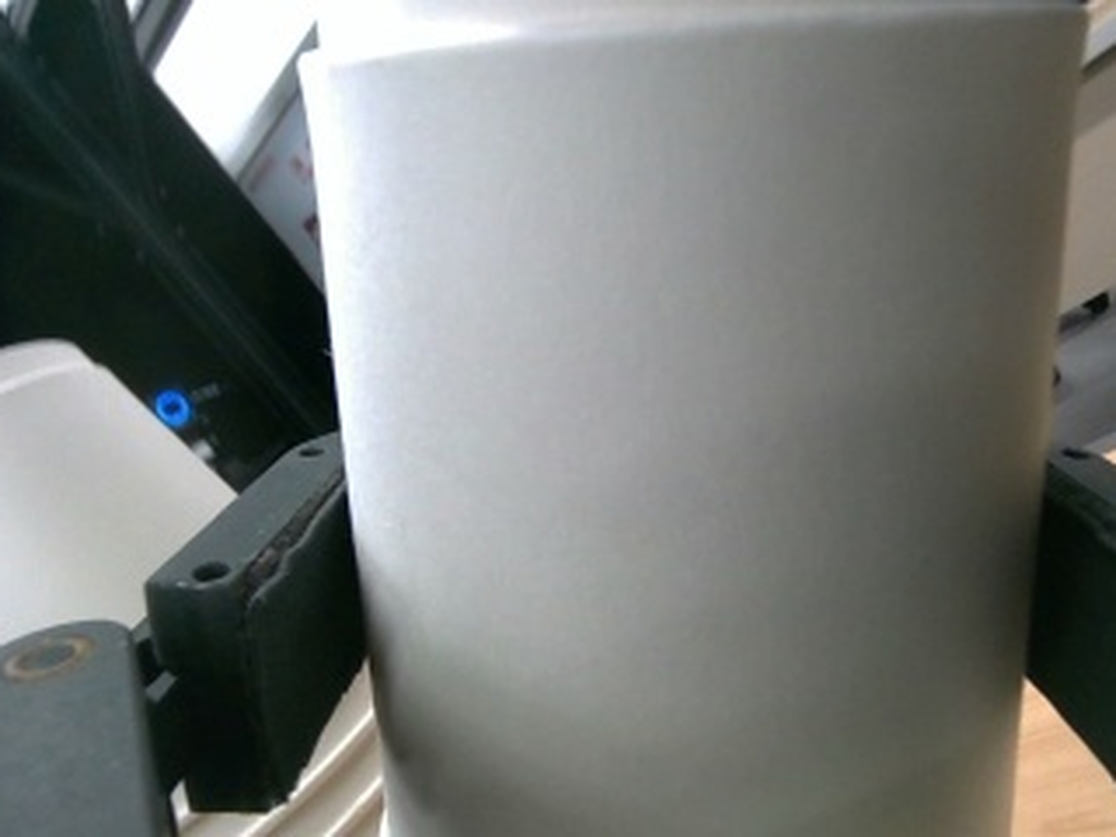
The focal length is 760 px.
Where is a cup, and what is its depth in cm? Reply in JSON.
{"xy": [699, 434], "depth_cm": 5.4}
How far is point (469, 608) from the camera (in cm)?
6.3
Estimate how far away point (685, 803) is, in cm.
6.3
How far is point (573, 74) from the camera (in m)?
0.049
